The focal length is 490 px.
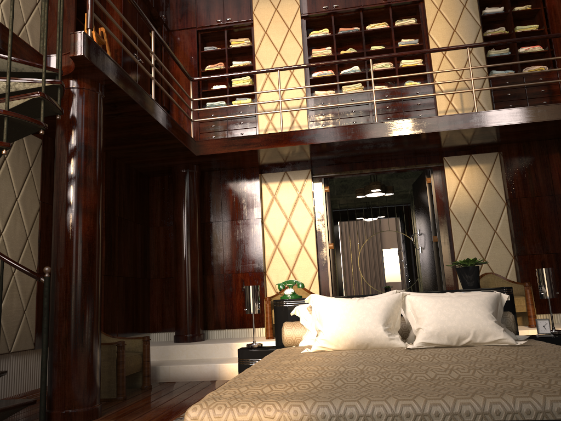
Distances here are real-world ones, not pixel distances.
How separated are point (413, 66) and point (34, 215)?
445 centimetres

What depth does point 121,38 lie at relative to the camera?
499cm

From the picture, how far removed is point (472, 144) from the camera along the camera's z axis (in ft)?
17.3

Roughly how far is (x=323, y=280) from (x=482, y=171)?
7.04 feet

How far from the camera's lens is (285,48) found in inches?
236

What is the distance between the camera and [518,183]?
5.21 m

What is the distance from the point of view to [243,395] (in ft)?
4.75

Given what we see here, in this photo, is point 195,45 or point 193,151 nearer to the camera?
point 193,151

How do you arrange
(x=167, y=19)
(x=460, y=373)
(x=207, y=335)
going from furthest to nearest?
(x=167, y=19) > (x=207, y=335) > (x=460, y=373)

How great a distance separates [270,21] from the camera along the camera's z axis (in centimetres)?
609

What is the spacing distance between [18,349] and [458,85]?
5.12 meters

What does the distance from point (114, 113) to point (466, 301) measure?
2.97 meters

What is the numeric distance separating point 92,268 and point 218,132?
3197 mm

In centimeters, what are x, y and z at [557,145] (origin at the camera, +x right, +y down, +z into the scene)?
(297, -70, 522)

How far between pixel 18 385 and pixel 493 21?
631cm

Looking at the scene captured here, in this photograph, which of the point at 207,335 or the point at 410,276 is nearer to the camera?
the point at 207,335

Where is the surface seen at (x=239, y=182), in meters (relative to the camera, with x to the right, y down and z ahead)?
(-0.48, -0.32, 5.68)

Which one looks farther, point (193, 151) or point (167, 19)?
point (167, 19)

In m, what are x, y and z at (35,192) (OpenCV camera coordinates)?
(-2.06, -0.15, 4.09)

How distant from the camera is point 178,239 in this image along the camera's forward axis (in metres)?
5.28

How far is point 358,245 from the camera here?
289 inches

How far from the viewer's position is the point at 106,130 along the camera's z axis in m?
4.26

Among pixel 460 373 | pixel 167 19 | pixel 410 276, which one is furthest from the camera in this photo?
pixel 410 276
